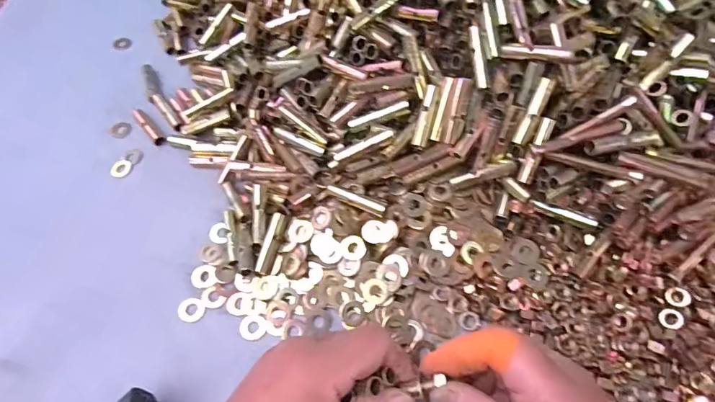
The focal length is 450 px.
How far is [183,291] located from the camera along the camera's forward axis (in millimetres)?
313

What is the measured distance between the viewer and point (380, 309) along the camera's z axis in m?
0.302

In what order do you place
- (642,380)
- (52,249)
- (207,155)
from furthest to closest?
(207,155) > (52,249) > (642,380)

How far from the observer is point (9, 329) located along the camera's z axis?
0.931ft

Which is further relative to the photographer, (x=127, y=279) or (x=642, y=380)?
(x=127, y=279)

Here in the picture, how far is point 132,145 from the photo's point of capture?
38.3 cm

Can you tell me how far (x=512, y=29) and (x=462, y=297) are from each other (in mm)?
179

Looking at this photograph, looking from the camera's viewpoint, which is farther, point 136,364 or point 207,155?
point 207,155

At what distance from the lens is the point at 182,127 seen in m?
0.369

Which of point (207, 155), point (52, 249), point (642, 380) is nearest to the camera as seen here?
point (642, 380)

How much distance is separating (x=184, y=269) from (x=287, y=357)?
0.422 feet

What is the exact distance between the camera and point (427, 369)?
0.243m

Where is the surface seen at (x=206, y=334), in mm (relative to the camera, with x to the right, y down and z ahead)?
(-100, 89, 300)

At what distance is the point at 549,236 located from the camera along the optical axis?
1.001ft

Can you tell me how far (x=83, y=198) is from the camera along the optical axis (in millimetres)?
337

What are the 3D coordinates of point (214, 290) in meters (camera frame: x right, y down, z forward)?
(-0.099, 0.062, 0.314)

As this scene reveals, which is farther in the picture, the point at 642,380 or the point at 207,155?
the point at 207,155

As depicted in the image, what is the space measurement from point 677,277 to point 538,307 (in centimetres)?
8.4

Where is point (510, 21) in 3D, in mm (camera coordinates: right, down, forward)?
(100, -117, 296)

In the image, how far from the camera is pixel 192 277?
318 mm

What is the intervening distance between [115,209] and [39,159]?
9.2 cm

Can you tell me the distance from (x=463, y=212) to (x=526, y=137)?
0.064m

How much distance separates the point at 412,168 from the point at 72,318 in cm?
24.2
